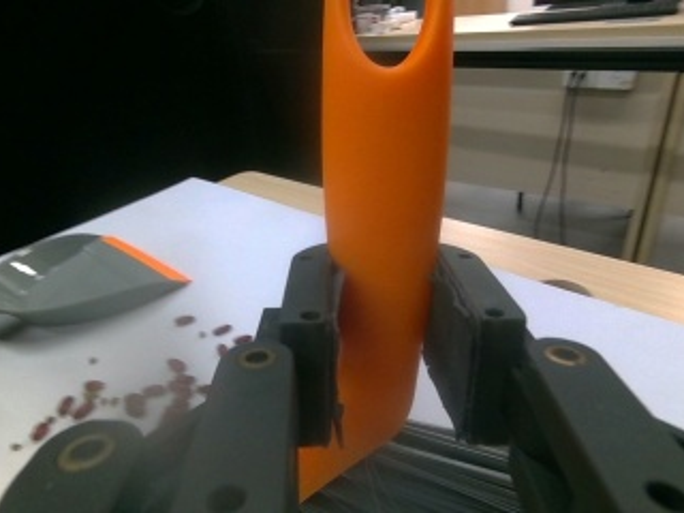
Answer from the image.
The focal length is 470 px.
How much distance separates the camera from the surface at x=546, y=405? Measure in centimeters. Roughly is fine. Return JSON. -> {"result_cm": 6}
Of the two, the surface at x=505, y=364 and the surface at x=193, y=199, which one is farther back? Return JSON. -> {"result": "surface at x=193, y=199"}
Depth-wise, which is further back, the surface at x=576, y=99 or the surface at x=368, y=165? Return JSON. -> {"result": "surface at x=576, y=99"}
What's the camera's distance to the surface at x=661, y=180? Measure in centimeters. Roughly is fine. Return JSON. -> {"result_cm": 126}
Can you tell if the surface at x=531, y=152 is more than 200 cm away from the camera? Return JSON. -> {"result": false}
